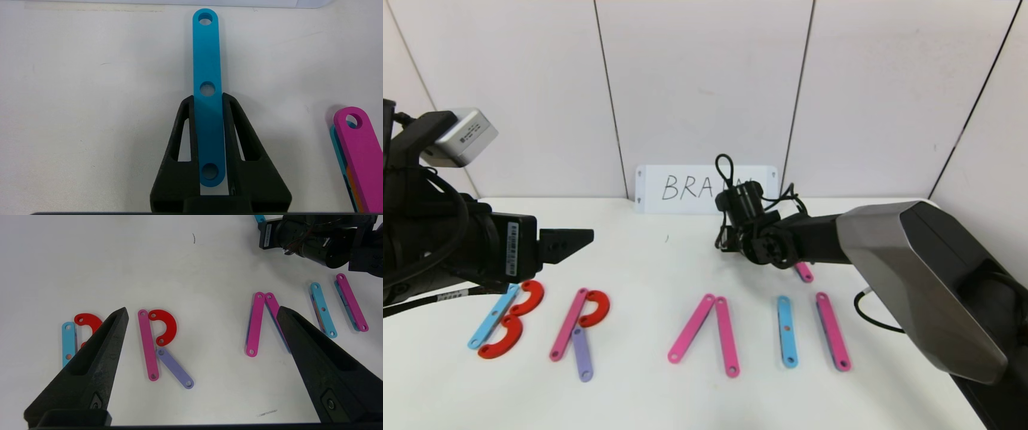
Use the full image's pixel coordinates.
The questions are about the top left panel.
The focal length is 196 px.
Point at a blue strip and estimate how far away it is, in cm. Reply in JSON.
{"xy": [207, 59], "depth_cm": 13.3}
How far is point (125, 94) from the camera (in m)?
0.136
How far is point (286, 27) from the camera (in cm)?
15.1
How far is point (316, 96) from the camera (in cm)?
13.7
